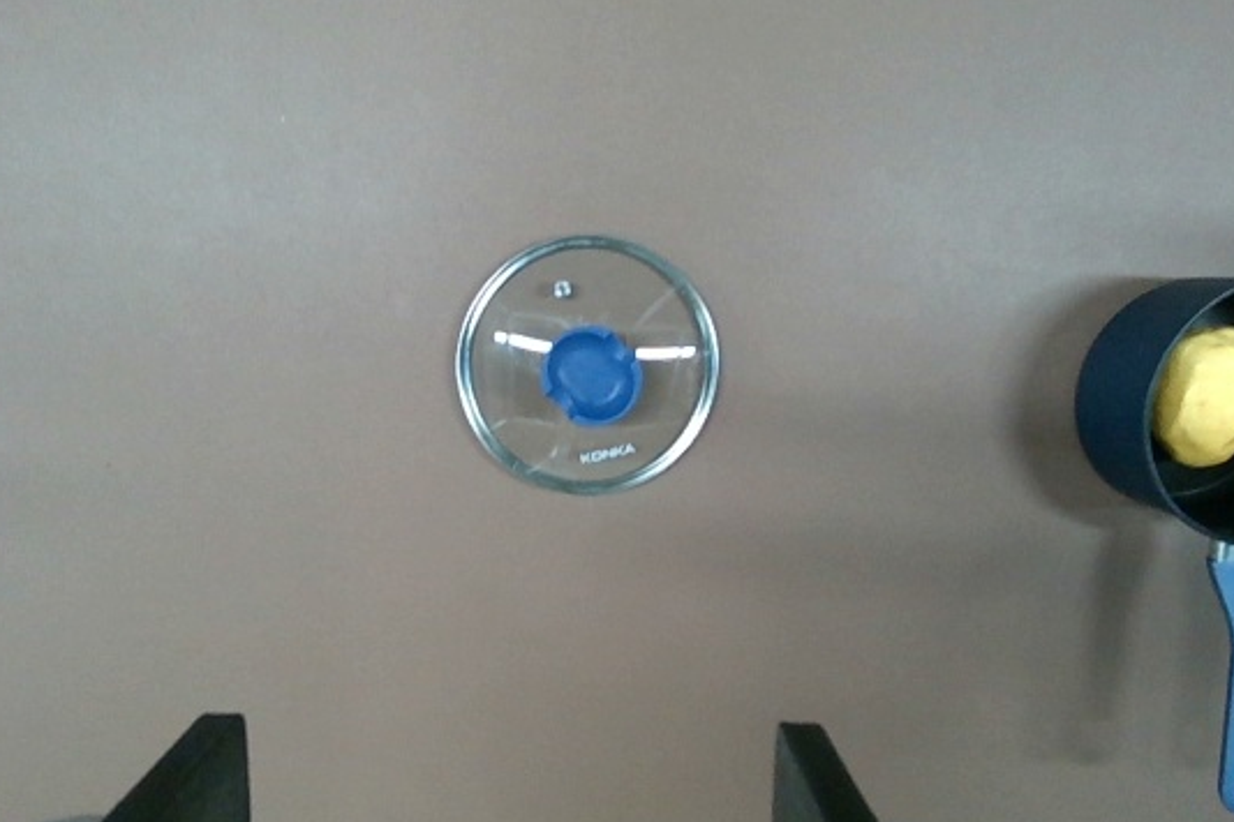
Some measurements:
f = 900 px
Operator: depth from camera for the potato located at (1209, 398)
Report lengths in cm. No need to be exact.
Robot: 56 cm.
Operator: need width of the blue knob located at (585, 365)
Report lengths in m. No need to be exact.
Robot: 0.06 m.
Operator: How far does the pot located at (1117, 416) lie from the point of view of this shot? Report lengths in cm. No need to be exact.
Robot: 56 cm.
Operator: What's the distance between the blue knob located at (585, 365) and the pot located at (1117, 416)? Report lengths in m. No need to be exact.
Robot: 0.34 m.
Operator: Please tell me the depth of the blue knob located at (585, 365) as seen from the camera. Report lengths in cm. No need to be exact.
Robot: 56 cm.
